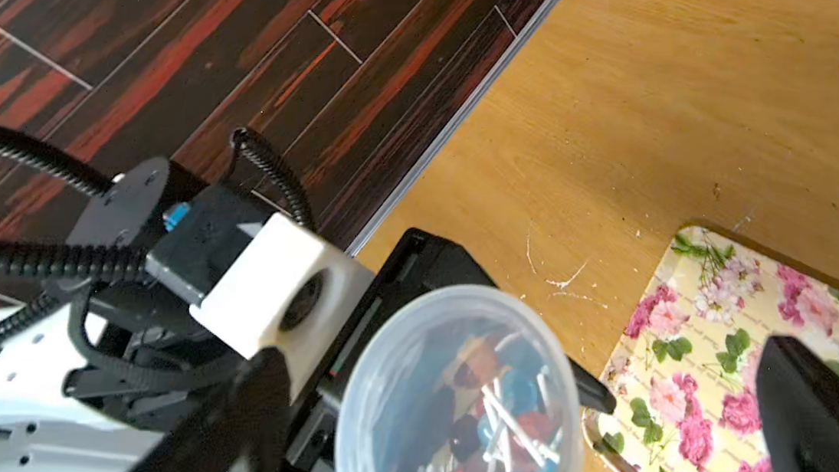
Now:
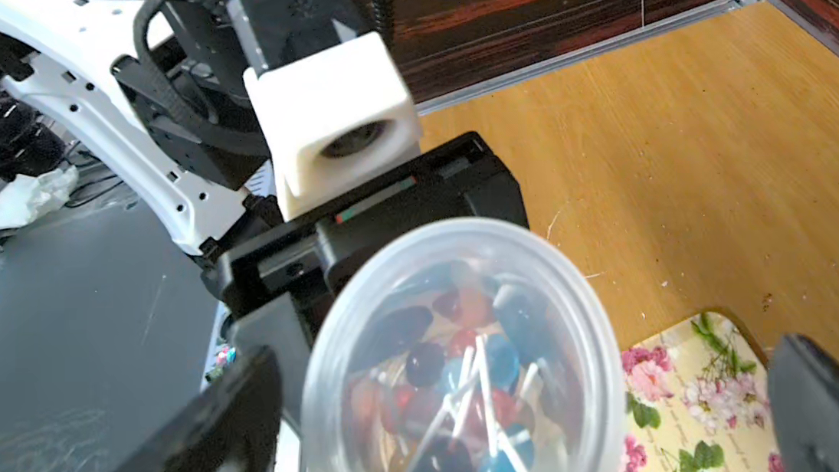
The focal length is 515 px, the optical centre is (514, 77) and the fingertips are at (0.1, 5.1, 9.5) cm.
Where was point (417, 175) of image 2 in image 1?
[381, 294]
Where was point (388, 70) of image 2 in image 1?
[300, 235]
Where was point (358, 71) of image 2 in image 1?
[276, 250]
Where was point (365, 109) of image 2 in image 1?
[298, 276]
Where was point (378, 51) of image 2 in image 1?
[286, 226]
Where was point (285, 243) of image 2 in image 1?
[300, 422]
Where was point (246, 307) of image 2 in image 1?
out of view
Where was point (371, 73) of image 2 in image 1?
[288, 245]
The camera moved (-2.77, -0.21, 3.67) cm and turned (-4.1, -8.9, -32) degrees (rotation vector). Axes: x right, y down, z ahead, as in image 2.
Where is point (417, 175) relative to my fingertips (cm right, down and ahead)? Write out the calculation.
In image 1: (381, 294)
Lens distortion: small, but non-square pixels can throw off triangulation
Depth ≈ 19.5 cm
Right of the camera ≈ -3.7 cm
Down from the camera ≈ 3.5 cm
From the fingertips = (right, down, depth) - fingertips = (-3.7, 3.5, 19.5) - (0.1, 5.1, 9.5) = (-3.8, -1.6, 10.0) cm
Between the fingers? no
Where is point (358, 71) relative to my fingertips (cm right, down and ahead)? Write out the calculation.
In image 1: (276, 250)
Lens distortion: small, but non-square pixels can throw off triangulation
Depth ≈ 12.8 cm
Right of the camera = (x - centre x) * depth / focal length = (358 - 514) * 12.8 / 515 = -3.9 cm
Down from the camera = (y - centre y) * depth / focal length = (71 - 77) * 12.8 / 515 = -0.1 cm
From the fingertips = (right, down, depth) - fingertips = (-3.9, -0.1, 12.8) - (0.1, 5.1, 9.5) = (-4.0, -5.2, 3.3) cm
Between the fingers? no
